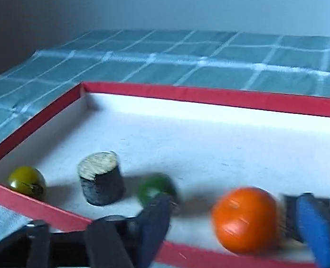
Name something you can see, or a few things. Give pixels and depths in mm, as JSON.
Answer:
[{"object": "tray orange", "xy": [245, 219], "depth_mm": 204}]

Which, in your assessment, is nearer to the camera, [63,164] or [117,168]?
[117,168]

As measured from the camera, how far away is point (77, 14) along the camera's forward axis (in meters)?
0.950

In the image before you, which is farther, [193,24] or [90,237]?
[193,24]

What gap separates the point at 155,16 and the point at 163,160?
66.7 centimetres

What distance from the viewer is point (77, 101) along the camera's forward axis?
1.384 ft

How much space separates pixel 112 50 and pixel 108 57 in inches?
2.12

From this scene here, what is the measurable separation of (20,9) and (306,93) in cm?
90.9

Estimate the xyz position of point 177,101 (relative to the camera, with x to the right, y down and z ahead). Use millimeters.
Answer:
(13, -35, 377)

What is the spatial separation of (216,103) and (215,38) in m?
0.314

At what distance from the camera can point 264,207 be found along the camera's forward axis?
0.205 metres

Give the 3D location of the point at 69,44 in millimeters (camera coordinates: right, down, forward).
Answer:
(-213, -190, 746)

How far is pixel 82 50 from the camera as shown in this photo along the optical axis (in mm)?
659

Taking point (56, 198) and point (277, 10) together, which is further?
point (277, 10)

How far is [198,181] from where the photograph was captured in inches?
11.46

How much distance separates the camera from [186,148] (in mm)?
332

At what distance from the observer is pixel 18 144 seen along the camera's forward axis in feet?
1.129

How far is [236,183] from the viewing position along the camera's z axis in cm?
28.1
